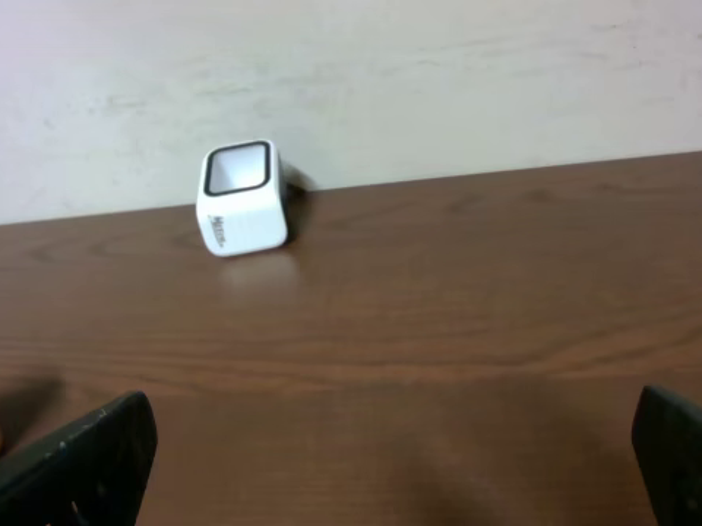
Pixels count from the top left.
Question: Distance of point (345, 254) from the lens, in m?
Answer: roughly 0.472 meters

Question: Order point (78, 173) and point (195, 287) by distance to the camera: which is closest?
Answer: point (195, 287)

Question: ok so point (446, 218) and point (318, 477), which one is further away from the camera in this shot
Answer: point (446, 218)

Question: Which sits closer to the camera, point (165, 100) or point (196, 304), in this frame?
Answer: point (196, 304)

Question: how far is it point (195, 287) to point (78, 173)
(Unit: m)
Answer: roughly 0.326 meters

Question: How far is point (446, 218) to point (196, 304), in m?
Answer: roughly 0.261 meters

